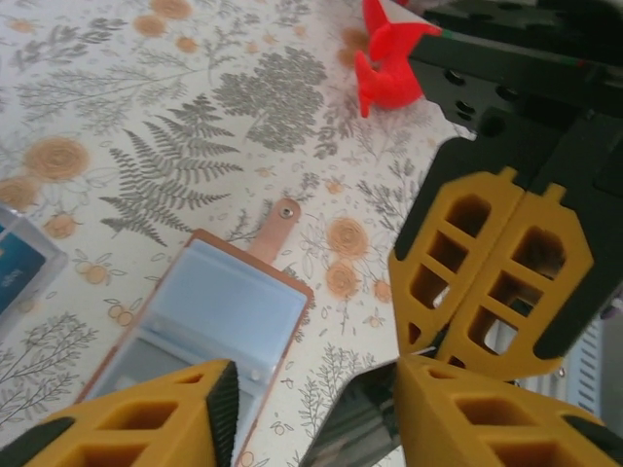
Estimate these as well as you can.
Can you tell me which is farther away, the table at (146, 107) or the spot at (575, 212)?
the table at (146, 107)

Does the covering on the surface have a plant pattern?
Yes, it does.

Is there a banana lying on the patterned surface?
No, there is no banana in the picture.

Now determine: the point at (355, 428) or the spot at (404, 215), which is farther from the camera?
the spot at (404, 215)

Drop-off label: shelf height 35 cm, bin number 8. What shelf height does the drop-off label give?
35 cm

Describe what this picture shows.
Yellow and black gripper parts are seen over a surface with a fern and flower pattern, where a pale blue wallet-like item with a brown edge and strap lies near a bright red object and a clear container.

